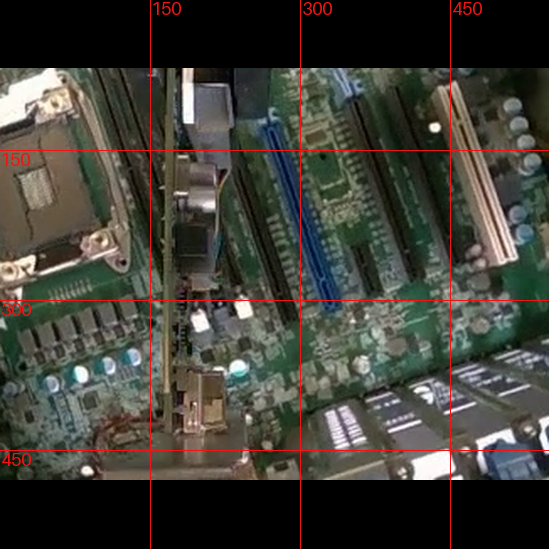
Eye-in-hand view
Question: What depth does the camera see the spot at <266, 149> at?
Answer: 315 mm.

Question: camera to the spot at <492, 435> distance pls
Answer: 203 mm.

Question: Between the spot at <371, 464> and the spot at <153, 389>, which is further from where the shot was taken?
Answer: The spot at <153, 389>.

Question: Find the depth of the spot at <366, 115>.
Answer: 307 mm.

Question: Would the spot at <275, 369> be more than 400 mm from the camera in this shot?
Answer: No.

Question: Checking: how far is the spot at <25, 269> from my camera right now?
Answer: 314 mm.

